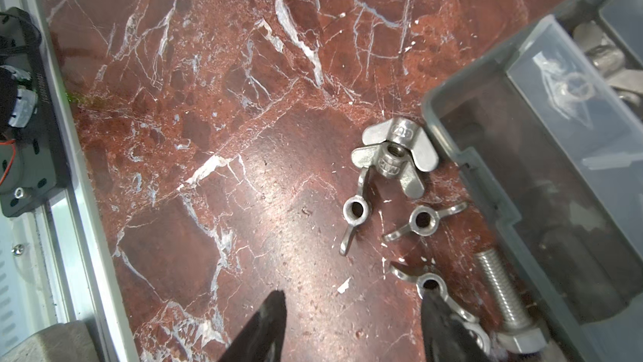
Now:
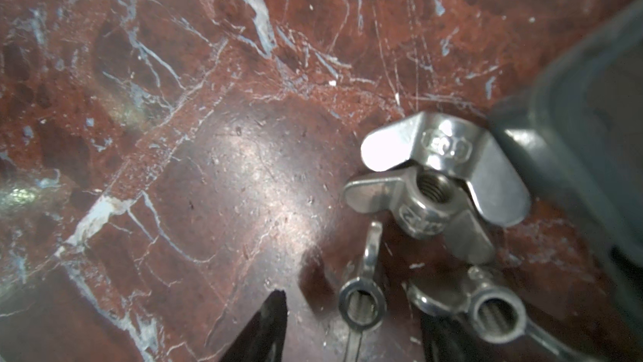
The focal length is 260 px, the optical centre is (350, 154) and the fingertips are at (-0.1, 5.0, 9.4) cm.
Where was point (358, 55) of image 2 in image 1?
[365, 90]
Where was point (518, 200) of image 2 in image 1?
[433, 159]
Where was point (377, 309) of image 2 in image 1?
[364, 213]
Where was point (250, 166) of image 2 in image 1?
[302, 142]
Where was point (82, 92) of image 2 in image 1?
[213, 98]
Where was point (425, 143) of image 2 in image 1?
[392, 131]
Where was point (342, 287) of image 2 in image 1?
[345, 203]
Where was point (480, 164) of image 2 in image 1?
[417, 142]
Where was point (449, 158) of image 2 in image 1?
[402, 137]
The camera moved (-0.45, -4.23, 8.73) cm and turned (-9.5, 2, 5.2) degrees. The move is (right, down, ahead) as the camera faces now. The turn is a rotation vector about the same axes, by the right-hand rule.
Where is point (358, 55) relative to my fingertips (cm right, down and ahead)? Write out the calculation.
In image 1: (365, 90)
Lens distortion: small, but non-square pixels can throw off triangulation
Estimated depth ≈ 9.9 cm
Right of the camera ≈ 0.3 cm
Down from the camera ≈ -3.6 cm
From the fingertips = (right, down, depth) - fingertips = (0.3, -3.6, 9.9) - (-0.1, 5.0, 9.4) = (0.4, -8.6, 0.5) cm
Between the fingers? no
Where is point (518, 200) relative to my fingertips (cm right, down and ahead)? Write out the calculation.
In image 1: (433, 159)
Lens distortion: small
Corrected for the turn = (433, 159) rotated by (9.5, -2, -5.2) degrees = (422, 109)
Shift in x = 422 - 518 = -96 px
Pixels from centre = 422 - 350 = 72 px
Depth = (focal length × move right - pixels from centre × move ahead) / shift = (260 × (-0.45) - 72 × 8.73) / (-96) = (-117 - 628.56) / (-96) = -745.56 / (-96) = 7.8 cm
Right of the camera = (x - centre x) × depth / focal length = (518 - 350) × 7.8 / 260 = 5.0 cm
Down from the camera = (y - centre y) × depth / focal length = (200 - 154) × 7.8 / 260 = 1.4 cm
From the fingertips = (right, down, depth) - fingertips = (5.0, 1.4, 7.8) - (-0.1, 5.0, 9.4) = (5.1, -3.6, -1.6) cm
Between the fingers? no
